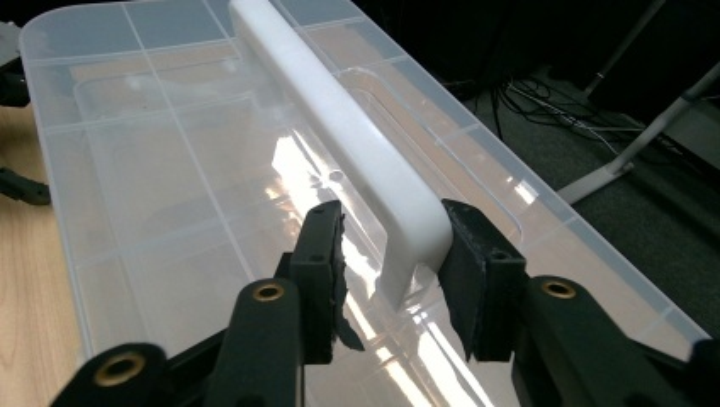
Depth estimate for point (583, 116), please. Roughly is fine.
1.7 m
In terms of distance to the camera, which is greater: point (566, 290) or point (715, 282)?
Point (715, 282)
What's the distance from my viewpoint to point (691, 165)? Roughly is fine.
1.6 m
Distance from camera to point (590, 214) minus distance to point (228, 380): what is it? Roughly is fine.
1.3 m
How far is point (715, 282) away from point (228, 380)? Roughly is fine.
1.8 m
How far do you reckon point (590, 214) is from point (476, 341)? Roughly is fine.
1.5 m
